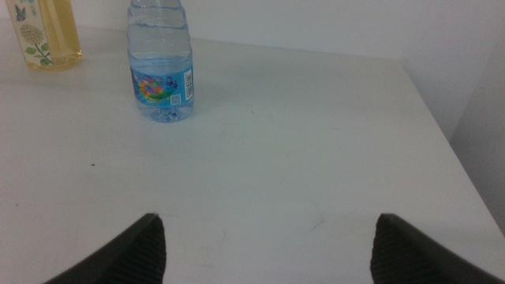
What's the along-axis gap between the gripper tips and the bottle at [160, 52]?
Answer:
26.6 cm
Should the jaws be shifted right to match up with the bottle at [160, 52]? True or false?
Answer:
false
